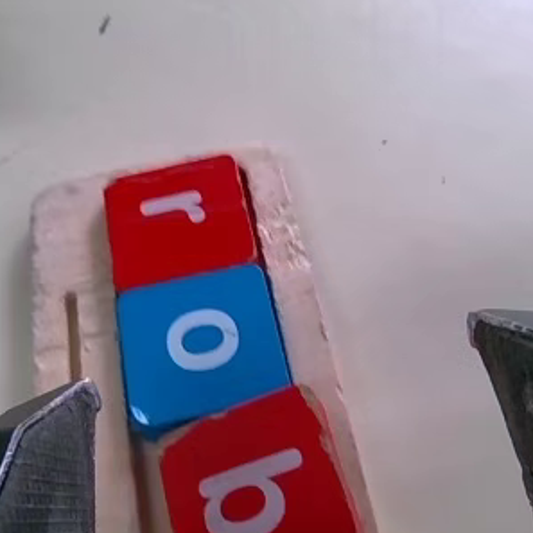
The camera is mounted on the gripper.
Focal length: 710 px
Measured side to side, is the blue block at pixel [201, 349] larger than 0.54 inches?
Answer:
Yep.
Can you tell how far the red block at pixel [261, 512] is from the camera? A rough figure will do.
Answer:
About 5 inches.
